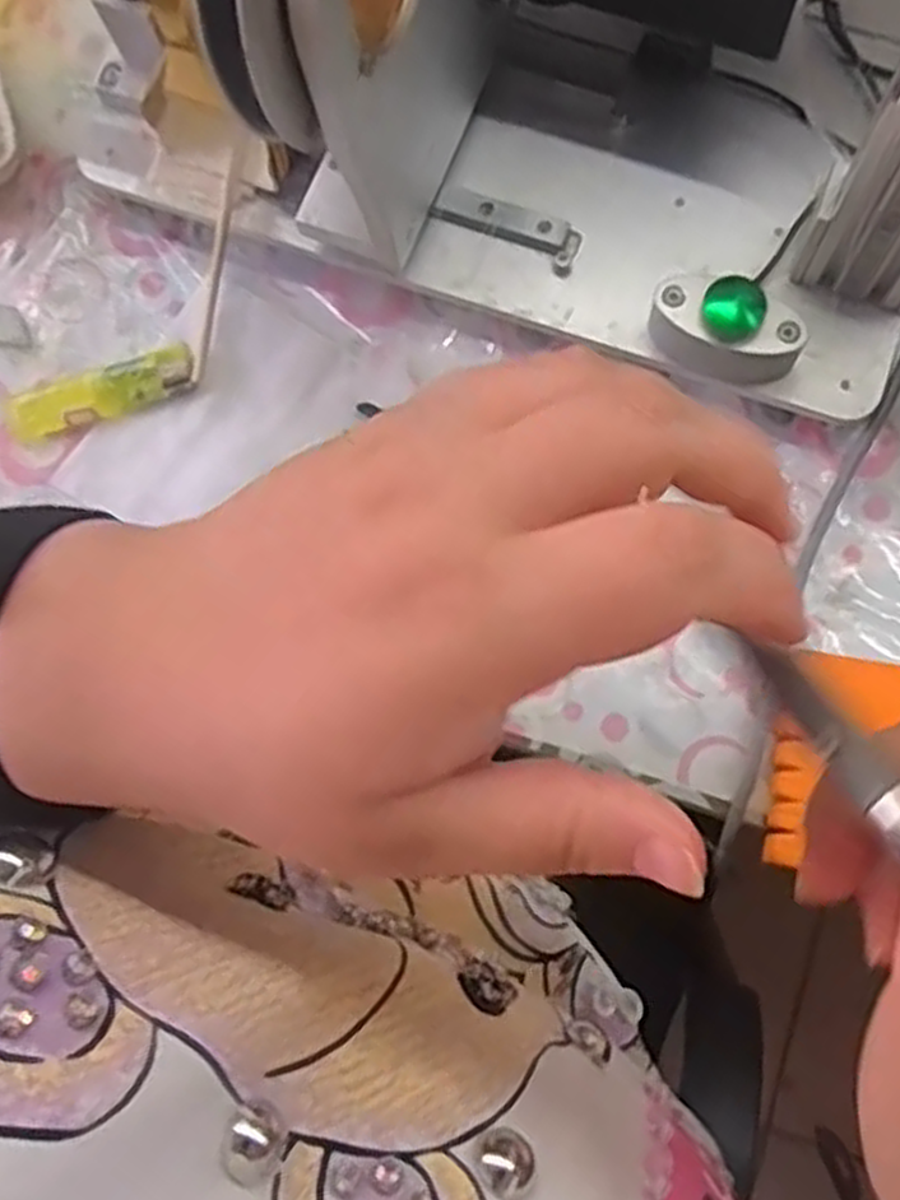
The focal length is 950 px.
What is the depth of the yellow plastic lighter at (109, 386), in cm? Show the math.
Opposite edges: (4, 423), (194, 365)
True size ≈ 8.3 cm
Apparent size = √((194 - 4)² + (423 - 365)²) = 199 px
Depth = focal length × true size / apparent size = 950 × 8.3 / 199 = 39.6 cm
